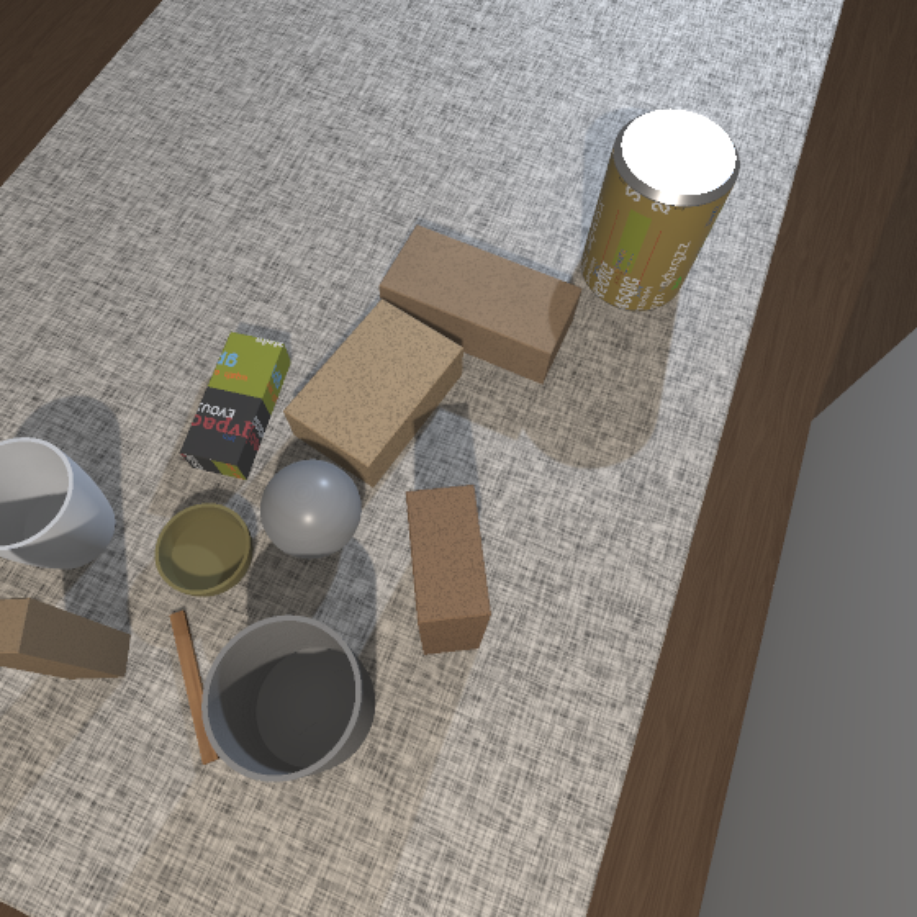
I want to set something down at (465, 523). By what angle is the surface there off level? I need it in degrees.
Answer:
0
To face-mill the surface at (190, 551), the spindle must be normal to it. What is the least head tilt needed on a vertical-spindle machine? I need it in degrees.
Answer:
0
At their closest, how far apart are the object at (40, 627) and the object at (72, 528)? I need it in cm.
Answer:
3.5
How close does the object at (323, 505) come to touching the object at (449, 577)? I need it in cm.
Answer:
3.3
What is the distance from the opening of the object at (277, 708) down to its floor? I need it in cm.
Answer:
8.1
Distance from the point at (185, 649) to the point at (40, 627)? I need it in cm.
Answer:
9.5
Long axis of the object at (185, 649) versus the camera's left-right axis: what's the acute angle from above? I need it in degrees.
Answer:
69
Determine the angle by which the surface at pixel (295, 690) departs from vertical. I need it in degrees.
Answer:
90
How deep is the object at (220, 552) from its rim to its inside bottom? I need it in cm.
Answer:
1.5
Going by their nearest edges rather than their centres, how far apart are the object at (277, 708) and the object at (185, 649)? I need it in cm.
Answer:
2.1
